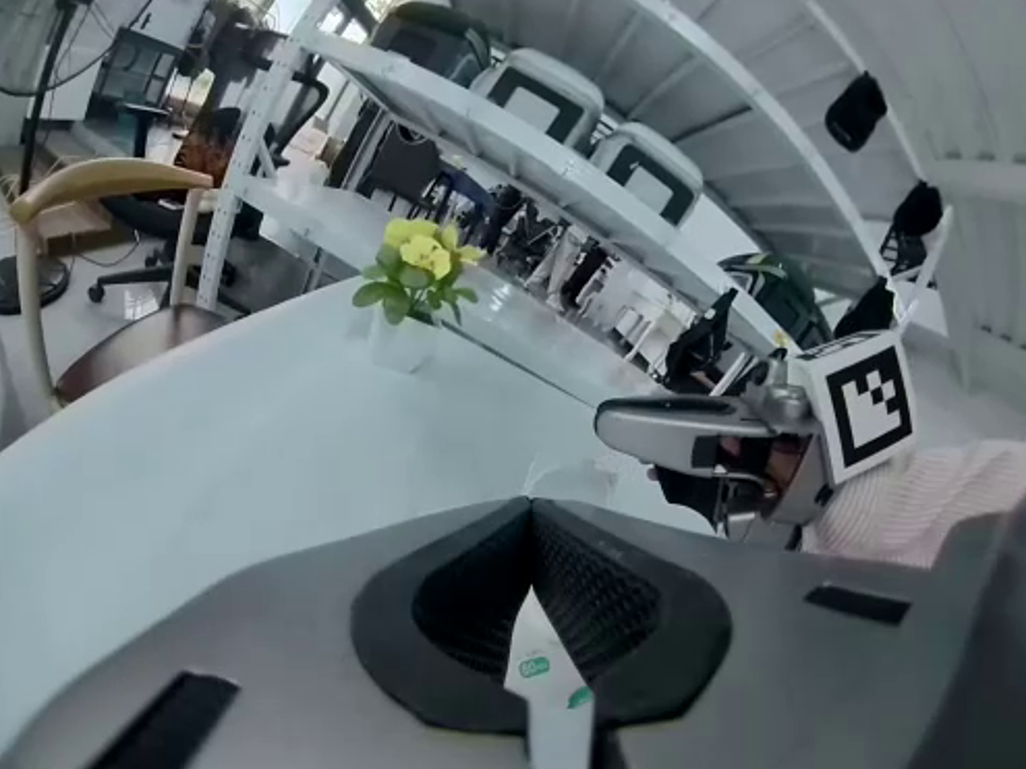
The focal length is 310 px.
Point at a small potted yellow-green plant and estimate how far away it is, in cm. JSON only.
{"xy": [417, 272], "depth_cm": 26.8}
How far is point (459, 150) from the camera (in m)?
1.000
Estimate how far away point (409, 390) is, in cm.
31.0
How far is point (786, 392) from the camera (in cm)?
15.4
